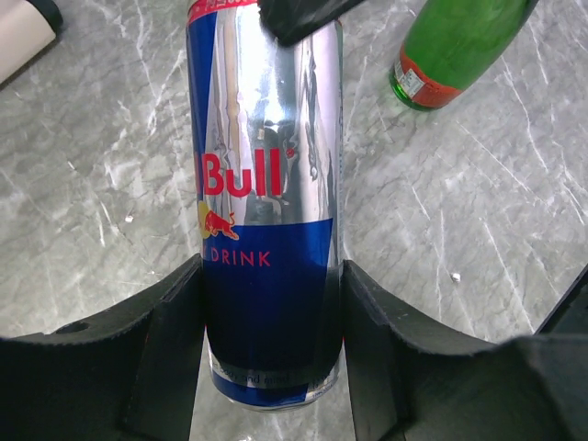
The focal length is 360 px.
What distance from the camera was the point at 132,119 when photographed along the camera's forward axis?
0.26 m

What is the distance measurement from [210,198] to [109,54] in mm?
234

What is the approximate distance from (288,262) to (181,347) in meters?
0.04

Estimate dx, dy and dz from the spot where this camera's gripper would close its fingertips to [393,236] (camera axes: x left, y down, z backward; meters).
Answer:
(-0.084, -0.007, -0.129)

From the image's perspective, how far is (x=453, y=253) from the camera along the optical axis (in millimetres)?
284

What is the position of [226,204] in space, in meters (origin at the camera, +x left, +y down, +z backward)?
(0.020, -0.006, -0.111)

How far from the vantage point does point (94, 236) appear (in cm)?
23.5

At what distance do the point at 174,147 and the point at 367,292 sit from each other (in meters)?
0.21

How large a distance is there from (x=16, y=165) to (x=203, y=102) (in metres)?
0.20

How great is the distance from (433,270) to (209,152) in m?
0.22

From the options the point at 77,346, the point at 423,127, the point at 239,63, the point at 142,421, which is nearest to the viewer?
the point at 77,346

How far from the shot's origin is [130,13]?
11.42 inches

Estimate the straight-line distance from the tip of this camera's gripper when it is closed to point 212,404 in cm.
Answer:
12.6

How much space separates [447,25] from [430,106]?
72mm

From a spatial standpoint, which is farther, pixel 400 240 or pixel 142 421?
pixel 400 240

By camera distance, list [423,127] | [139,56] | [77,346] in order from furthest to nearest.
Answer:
[423,127]
[139,56]
[77,346]

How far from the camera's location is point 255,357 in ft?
0.38

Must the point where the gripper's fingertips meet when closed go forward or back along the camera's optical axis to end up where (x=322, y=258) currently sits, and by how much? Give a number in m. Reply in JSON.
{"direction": "back", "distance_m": 0.032}

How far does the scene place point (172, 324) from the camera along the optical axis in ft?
0.31

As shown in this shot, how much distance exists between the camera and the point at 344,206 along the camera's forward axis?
278 mm

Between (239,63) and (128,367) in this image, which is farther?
(239,63)

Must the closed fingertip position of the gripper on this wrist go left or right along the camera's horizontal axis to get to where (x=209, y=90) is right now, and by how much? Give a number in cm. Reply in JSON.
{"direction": "left", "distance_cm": 1.9}

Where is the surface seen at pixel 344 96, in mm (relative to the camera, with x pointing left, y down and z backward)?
(-45, -108, -308)

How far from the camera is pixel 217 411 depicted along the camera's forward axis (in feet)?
0.72

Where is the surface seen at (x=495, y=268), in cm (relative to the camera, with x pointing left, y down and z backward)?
(-16.4, 3.7, -28.8)

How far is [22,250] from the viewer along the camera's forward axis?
22.4 cm

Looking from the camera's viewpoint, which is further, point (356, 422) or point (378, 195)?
point (378, 195)
